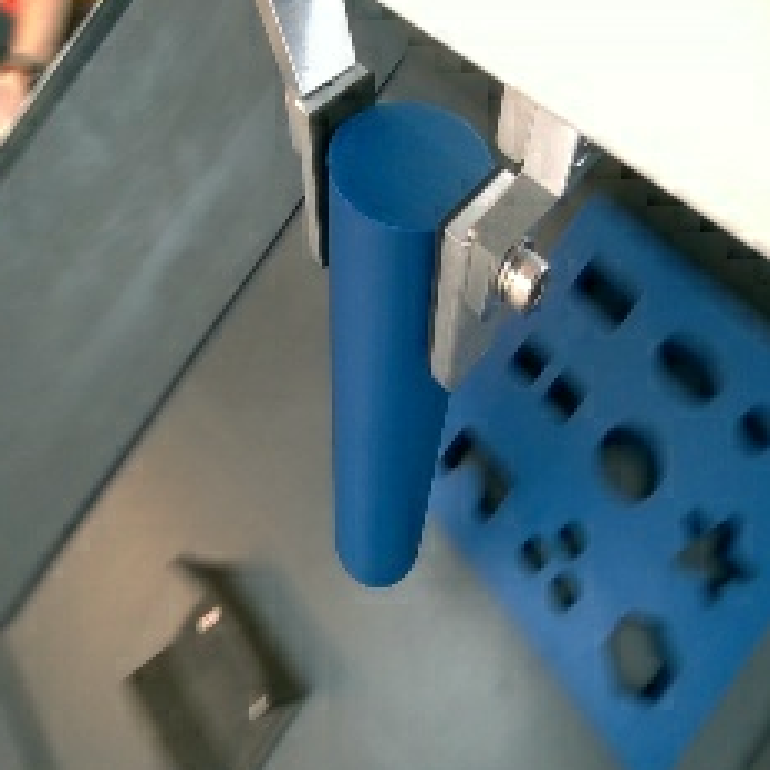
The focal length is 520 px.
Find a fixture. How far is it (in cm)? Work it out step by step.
Location: (214, 682)
Opposite edges: (151, 716), (273, 643)
Apparent span = √((273 − 151)² + (716 − 643)²) = 142 px
True span ≈ 11.5 cm
Distance from the camera = focal length × true span / apparent span = 520 × 11.5 / 142 = 42.1 cm
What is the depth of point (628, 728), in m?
0.33
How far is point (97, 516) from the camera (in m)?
0.53
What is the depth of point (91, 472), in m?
0.53
